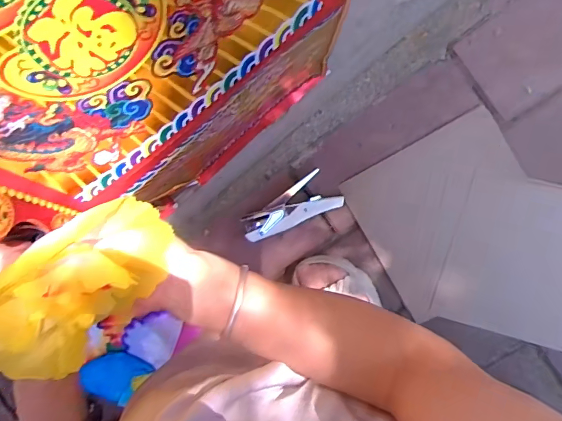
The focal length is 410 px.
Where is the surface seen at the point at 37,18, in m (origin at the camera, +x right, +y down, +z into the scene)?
(-0.115, -0.091, 0.194)

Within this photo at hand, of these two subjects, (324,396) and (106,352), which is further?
(106,352)

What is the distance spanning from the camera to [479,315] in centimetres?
66.0

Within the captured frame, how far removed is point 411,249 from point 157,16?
54.1cm

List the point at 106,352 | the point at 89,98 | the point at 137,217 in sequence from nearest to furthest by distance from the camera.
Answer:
the point at 89,98 → the point at 137,217 → the point at 106,352

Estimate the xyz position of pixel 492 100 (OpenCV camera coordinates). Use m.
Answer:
(0.316, -0.165, 0.626)

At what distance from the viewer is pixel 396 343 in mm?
321

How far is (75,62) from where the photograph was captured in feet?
0.746

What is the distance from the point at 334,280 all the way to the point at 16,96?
19.58 inches

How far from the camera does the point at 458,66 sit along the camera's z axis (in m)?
0.630

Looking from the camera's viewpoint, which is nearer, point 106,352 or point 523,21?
point 523,21

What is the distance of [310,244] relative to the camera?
694 mm

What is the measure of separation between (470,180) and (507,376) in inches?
12.67

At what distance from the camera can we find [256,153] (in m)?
0.668

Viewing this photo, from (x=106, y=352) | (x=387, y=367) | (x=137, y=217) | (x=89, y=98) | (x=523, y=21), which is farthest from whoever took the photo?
(x=106, y=352)

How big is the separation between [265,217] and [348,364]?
14.65 inches

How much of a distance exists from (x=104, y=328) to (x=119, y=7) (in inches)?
24.57

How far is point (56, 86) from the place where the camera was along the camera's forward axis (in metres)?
0.233

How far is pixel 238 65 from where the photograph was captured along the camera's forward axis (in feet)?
0.978

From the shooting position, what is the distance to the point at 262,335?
327 mm

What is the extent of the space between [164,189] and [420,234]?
40.6cm

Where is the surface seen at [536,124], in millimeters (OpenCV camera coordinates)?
(377, -128, 620)

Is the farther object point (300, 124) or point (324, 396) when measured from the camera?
point (300, 124)
